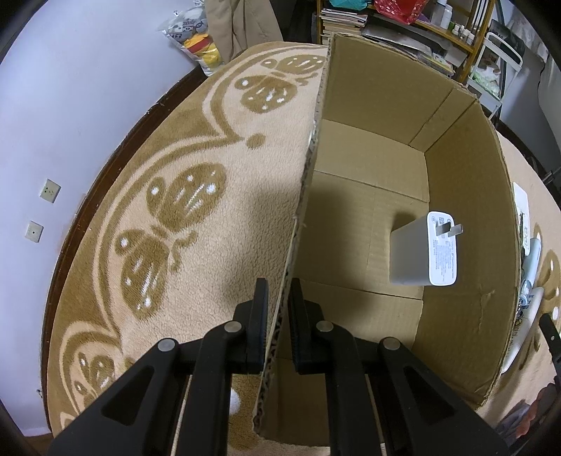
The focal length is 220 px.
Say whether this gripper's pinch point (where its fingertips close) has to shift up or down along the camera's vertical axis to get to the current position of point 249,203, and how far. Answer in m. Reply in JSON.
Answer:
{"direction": "up", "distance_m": 0.060}

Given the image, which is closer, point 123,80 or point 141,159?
point 141,159

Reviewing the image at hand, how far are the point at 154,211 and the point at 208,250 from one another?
0.093 m

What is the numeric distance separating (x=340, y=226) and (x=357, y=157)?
75mm

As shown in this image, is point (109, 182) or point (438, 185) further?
point (109, 182)

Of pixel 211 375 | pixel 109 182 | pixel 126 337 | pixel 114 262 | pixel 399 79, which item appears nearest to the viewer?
pixel 211 375

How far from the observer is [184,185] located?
231mm

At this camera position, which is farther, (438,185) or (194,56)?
(194,56)

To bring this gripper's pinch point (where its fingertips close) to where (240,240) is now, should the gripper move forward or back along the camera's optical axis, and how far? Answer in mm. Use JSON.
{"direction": "forward", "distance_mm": 70}

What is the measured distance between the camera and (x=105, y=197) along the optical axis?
0.823 feet

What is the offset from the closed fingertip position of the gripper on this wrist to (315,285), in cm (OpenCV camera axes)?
(3.0, 1.0, 3.9)

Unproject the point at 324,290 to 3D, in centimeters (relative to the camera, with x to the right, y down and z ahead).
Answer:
(3.7, 4.9, 16.7)

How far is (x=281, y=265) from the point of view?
189 mm

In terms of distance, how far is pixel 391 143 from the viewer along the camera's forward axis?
0.201m

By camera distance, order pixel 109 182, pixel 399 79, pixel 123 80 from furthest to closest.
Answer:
pixel 109 182 > pixel 123 80 > pixel 399 79

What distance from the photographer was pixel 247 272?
0.625ft

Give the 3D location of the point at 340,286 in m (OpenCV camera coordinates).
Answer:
(0.051, 0.046, 0.167)

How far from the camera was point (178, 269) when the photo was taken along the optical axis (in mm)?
200

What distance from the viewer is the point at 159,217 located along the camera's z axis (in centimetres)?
22.3

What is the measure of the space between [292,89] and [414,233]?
25.2 centimetres

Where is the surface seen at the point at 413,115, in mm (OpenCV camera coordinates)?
(129, -108, 155)

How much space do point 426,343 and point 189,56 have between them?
1318 millimetres

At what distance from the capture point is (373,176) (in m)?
0.191

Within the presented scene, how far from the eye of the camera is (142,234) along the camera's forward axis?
0.220 meters

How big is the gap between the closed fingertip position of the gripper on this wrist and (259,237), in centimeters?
7.6

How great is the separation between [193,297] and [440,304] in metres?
0.224

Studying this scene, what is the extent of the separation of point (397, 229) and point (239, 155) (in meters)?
0.181
